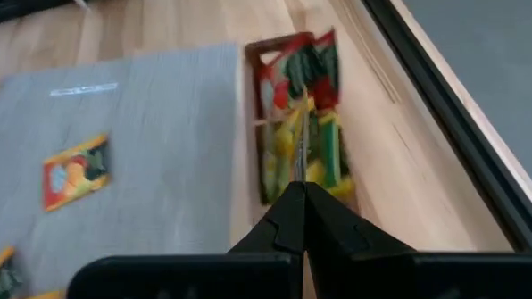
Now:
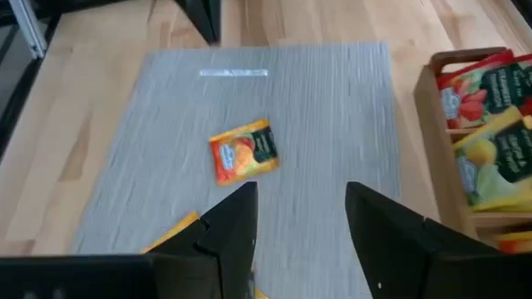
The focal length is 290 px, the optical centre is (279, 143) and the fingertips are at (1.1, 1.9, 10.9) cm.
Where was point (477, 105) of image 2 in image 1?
[284, 92]
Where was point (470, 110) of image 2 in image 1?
[280, 98]
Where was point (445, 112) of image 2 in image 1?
[263, 103]
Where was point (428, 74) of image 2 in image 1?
[247, 66]
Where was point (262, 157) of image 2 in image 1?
[94, 174]
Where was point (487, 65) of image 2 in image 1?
[291, 51]
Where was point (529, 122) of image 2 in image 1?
[310, 104]
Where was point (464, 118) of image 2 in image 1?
[277, 107]
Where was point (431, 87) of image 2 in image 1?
[250, 80]
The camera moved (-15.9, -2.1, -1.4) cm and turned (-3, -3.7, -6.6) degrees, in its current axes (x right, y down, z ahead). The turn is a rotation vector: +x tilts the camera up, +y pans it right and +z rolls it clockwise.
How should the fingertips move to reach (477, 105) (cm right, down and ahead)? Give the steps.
Match in image 1: (284, 92)
Lens distortion: small
With the camera's turn undone = (284, 92) rotated by (3, 3.7, 6.6) degrees = (310, 78)
Parallax in x = 310 - 477 = -167 px
Pixels from centre = 310 - 279 = 31 px
Depth = (focal length * move right - pixels from centre * move ahead) / parallax = (290 * (-15.9) - 31 * (-1.4)) / (-167) = (-4611 - (-43.4)) / (-167) = -4567.6 / (-167) = 27.4 cm
Right of the camera ≈ 19.0 cm
Down from the camera ≈ -3.6 cm
Offset = (right, down, depth) - fingertips = (19.0, -3.6, 27.4) - (1.1, 1.9, 10.9) = (17.9, -5.5, 16.5) cm
Between the fingers? no
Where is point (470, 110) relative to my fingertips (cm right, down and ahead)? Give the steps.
Match in image 1: (280, 98)
Lens distortion: small
With the camera's turn undone = (280, 98) rotated by (3, 3.7, 6.6) degrees = (305, 84)
Parallax in x = 305 - 470 = -165 px
Pixels from centre = 305 - 279 = 26 px
Depth = (focal length * move right - pixels from centre * move ahead) / parallax = (290 * (-15.9) - 26 * (-1.4)) / (-165) = (-4611 - (-36.4)) / (-165) = -4574.6 / (-165) = 27.7 cm
Right of the camera ≈ 18.5 cm
Down from the camera ≈ -3.2 cm
Offset = (right, down, depth) - fingertips = (18.5, -3.2, 27.7) - (1.1, 1.9, 10.9) = (17.4, -5.1, 16.8) cm
Between the fingers? no
